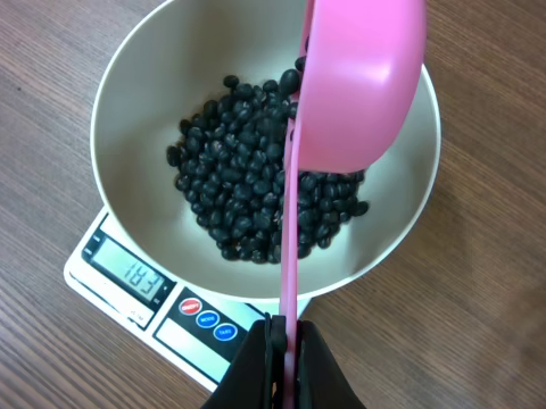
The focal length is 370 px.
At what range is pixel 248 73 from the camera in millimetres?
242

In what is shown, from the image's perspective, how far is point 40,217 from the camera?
0.281m

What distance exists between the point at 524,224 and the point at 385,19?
0.232m

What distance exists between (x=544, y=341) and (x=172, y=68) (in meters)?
0.306

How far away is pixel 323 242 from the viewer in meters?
0.220

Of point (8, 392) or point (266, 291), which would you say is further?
point (8, 392)

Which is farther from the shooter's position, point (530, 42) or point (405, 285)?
point (530, 42)

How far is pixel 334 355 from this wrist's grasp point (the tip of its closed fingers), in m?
0.180

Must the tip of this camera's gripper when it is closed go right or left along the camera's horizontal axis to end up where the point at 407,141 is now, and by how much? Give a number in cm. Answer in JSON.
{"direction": "right", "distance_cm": 6.9}

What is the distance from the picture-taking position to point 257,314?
0.788 feet

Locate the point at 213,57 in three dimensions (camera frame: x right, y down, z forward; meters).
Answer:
(-0.036, -0.090, 0.226)

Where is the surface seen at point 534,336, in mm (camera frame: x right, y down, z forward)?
(183, 93, 250)

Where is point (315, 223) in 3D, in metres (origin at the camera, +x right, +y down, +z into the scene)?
(0.026, 0.011, 0.220)

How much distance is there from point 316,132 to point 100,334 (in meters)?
0.231

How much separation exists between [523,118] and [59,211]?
361 millimetres

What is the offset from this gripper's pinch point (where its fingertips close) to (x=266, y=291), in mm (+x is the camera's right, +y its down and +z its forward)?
(-6, 7, 81)

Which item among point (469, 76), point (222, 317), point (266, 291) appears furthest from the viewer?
point (469, 76)

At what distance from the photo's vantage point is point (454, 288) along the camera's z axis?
258mm

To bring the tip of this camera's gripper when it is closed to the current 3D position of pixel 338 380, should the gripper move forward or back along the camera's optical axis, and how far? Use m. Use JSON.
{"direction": "back", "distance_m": 0.032}

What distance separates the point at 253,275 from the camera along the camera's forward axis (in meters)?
0.200

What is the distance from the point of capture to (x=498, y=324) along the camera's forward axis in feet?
0.830

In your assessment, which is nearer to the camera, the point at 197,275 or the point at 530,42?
the point at 197,275

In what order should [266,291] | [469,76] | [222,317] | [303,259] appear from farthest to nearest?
[469,76] > [222,317] > [303,259] > [266,291]

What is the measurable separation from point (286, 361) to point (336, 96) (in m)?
0.075

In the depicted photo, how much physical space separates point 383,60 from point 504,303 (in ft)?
0.755

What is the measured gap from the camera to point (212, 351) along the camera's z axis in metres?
0.242

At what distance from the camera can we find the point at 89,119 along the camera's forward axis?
0.292m
